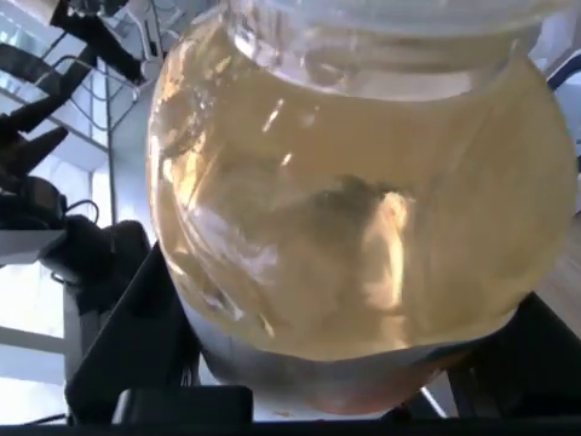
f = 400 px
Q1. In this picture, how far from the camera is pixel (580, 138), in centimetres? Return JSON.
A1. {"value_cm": 34.4}

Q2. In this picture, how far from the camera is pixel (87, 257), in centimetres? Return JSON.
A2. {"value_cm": 55.9}

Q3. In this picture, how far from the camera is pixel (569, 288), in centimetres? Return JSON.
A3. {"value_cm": 35.4}

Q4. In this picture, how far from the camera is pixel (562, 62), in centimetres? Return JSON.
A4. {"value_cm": 39.7}

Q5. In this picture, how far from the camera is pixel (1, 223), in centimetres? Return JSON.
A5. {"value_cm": 48.2}

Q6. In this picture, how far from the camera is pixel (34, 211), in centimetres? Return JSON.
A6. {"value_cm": 49.7}

